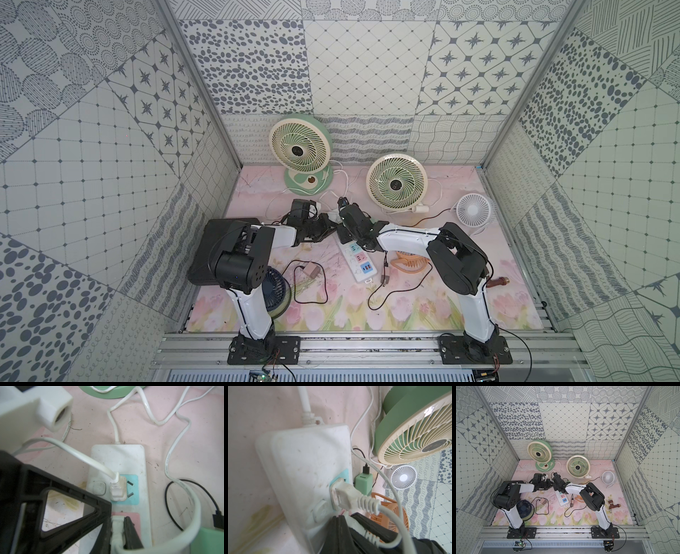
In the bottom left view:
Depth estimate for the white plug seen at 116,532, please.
About 3.1 in.
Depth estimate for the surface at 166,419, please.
About 6.7 in.
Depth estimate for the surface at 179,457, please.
About 5.9 in.
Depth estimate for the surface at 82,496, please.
About 3.7 in.
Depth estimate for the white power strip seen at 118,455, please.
About 5.8 in.
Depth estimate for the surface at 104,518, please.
About 4.1 in.
